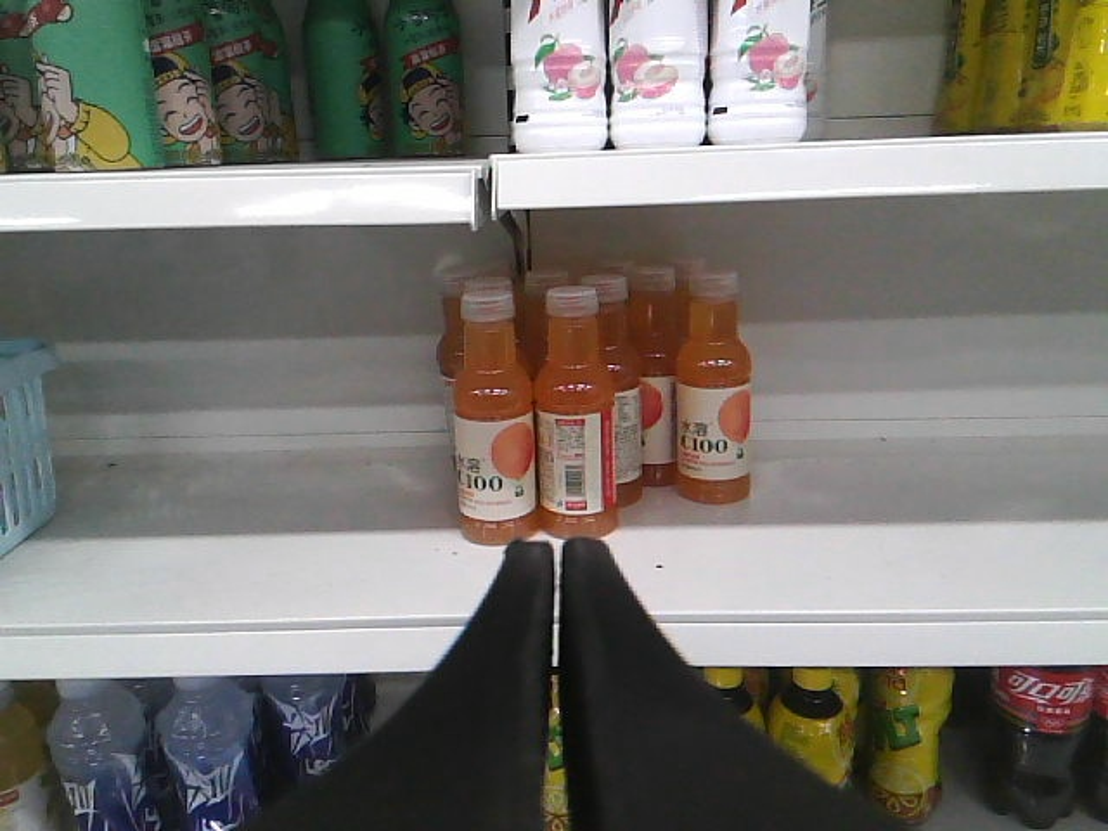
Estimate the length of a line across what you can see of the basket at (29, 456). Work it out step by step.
Real size: about 15.9 cm
Endpoints: (29, 341), (29, 535)
Size in the image = 535 - 341 = 194 px
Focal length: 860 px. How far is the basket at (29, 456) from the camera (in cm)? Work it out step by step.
Distance = focal length * real size / size in the image = 860 * 15.9 / 194 = 70.5 cm
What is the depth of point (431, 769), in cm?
6.6
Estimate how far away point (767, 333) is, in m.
0.86
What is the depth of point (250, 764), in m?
0.72
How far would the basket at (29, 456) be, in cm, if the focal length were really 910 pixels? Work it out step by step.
Distance = focal length * real size / size in the image = 910 * 15.9 / 194 = 74.6 cm
